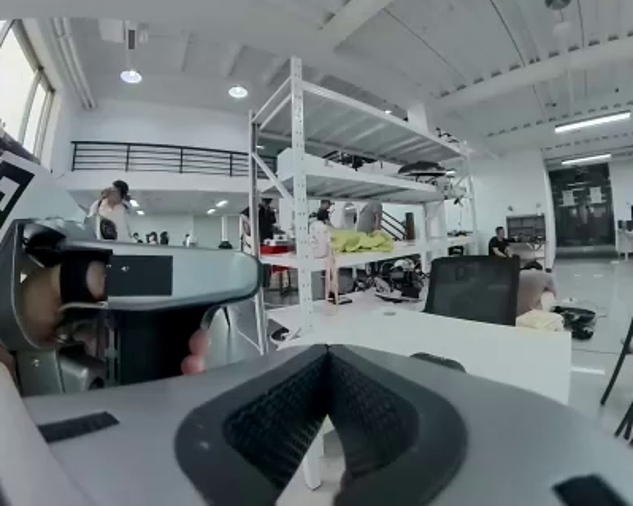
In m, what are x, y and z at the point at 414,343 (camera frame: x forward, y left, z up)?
(0.769, -0.334, -0.316)

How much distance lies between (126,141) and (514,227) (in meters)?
9.848

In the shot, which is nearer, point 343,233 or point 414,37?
point 343,233

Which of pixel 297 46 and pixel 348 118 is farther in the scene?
pixel 297 46

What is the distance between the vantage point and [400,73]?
87.88 inches

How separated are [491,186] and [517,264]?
4.994m

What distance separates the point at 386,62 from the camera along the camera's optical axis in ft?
6.698

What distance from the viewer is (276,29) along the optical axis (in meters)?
1.448

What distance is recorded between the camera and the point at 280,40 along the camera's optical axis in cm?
156.9

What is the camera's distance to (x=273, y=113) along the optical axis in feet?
4.169

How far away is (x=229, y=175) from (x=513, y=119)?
704.8 centimetres

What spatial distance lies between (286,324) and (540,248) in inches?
212.30

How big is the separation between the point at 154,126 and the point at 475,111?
7.511 meters

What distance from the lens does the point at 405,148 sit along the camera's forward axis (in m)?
1.931

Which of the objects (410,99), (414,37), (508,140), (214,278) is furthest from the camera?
(508,140)

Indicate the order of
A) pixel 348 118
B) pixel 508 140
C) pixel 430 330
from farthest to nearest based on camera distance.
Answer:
pixel 508 140 → pixel 348 118 → pixel 430 330

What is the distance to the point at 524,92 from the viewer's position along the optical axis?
7.127 feet

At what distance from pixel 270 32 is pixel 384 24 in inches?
39.58

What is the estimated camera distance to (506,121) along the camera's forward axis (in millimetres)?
3078

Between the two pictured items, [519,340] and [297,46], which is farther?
[297,46]

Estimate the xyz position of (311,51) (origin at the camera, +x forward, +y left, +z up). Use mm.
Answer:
(1718, 59, 1796)

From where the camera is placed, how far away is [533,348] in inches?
21.81

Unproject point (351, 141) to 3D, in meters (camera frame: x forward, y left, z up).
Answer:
(1.772, -0.277, 0.885)
